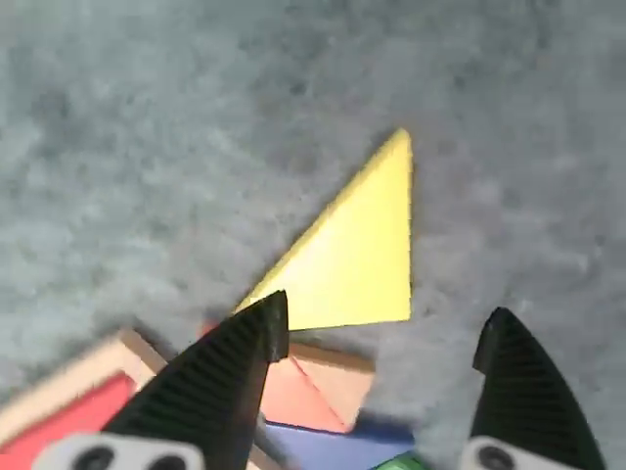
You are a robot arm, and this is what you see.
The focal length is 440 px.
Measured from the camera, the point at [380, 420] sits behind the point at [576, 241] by 0.05 m.
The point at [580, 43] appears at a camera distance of 0.12 m.
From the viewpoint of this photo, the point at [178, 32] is 0.12 m away.
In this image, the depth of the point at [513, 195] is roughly 0.14 m.
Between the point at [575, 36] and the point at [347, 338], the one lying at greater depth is the point at [347, 338].
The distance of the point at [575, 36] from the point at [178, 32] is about 0.11 m.
